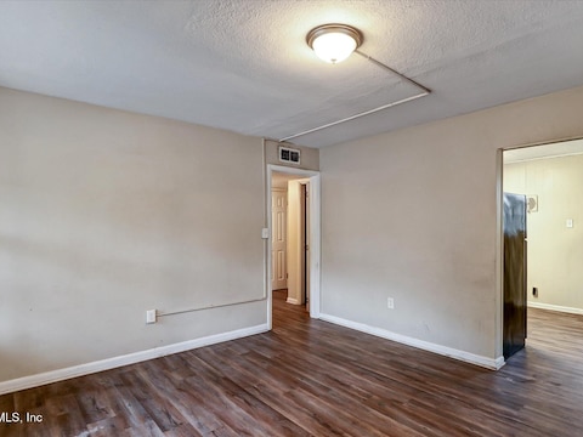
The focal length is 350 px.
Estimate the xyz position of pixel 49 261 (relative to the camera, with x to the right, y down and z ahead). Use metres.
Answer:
(-2.06, 0.37, 3.18)

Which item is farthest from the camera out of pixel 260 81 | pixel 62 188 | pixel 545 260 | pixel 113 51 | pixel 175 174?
pixel 545 260

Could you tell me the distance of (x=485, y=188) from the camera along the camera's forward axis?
126 inches

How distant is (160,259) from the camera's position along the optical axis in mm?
3735

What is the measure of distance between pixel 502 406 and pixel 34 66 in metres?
4.15

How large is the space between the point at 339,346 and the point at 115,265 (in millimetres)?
2432

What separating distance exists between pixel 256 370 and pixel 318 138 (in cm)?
281

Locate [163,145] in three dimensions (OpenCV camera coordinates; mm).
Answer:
(-1318, -766, 3763)

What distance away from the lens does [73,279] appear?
3.28 meters

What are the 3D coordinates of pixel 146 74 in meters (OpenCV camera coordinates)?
(-1.05, -1.05, 2.66)

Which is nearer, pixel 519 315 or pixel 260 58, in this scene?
pixel 260 58

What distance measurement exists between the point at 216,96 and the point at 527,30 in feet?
7.55

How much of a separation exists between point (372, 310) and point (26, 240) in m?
3.54

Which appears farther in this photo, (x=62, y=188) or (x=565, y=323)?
(x=565, y=323)

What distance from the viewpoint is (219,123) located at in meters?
3.89

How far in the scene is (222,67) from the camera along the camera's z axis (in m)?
2.49

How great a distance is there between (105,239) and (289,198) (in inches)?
132

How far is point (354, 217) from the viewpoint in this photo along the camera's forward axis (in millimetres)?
4536

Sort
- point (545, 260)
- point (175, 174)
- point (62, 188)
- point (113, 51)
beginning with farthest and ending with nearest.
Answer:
point (545, 260) > point (175, 174) > point (62, 188) > point (113, 51)

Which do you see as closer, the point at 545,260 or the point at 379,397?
the point at 379,397

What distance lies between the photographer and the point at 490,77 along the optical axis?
8.15ft

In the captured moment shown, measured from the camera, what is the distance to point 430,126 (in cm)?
364

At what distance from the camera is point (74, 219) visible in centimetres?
329
